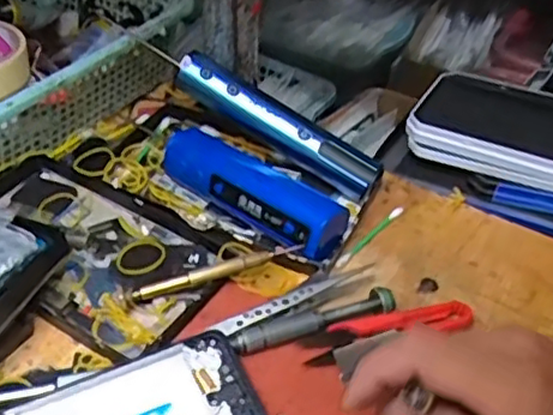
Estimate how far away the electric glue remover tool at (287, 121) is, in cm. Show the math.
Edge pixels: (180, 63), (372, 186)
Real size across the view ≈ 15.7 cm
Size in the image = √((372 - 180)² + (186 - 63)²) = 228 px
Focal length ≈ 700 px
Depth = focal length · real size / size in the image = 700 · 15.7 / 228 = 48.2 cm
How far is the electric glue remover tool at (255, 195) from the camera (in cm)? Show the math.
Edge pixels: (165, 145), (342, 240)
Real size across the view ≈ 13.1 cm
Size in the image = √((342 - 165)² + (240 - 145)²) = 201 px
Depth = focal length · real size / size in the image = 700 · 13.1 / 201 = 45.6 cm
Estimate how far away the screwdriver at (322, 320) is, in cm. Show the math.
Edge pixels: (231, 345), (394, 296)
Real size across the view ≈ 9.4 cm
Size in the image = √((394 - 231)² + (345 - 296)²) = 170 px
Depth = focal length · real size / size in the image = 700 · 9.4 / 170 = 38.7 cm
